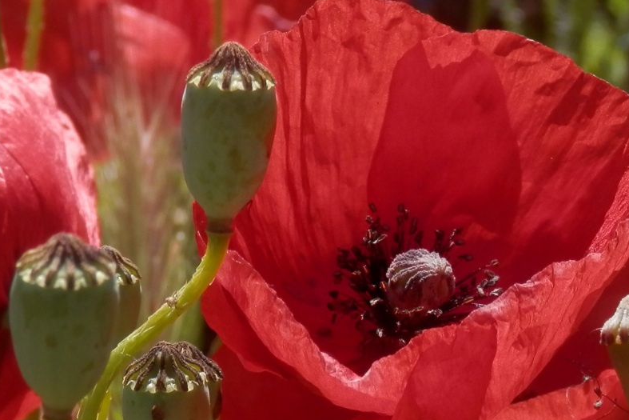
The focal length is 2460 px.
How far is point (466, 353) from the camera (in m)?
0.23
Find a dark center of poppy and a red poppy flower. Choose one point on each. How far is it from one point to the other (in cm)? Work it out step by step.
Dark center of poppy: at (407, 281), depth ≈ 26.0 cm
Red poppy flower: at (430, 279), depth ≈ 26.0 cm
Offset across the image ≈ 0.2 cm
Depth offset = 26.0 − 26.0 = 0.0 cm
Straight-line distance = √(offset across the image² + depth offset²) = √(0.2² + 0.0²) = 0.2 cm
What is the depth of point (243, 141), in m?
0.22
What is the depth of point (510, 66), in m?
0.26
